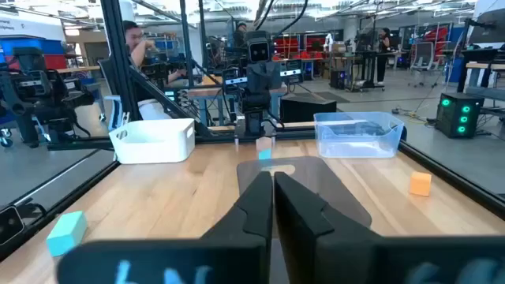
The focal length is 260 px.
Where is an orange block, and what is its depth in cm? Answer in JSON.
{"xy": [420, 177], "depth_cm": 45.0}
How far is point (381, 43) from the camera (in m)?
4.519
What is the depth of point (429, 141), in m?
2.976
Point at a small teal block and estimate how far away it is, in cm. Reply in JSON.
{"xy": [64, 239], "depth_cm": 35.5}
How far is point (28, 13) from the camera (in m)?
3.263
